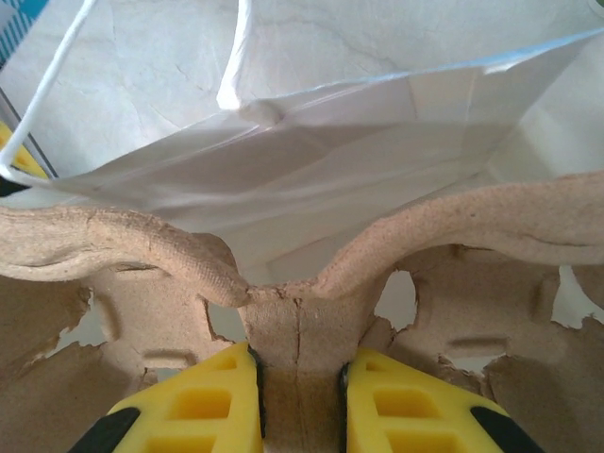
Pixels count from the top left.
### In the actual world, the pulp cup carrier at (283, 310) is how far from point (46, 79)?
About 56.7 centimeters

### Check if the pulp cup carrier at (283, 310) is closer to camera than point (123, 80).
Yes

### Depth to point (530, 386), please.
About 11.0 centimeters

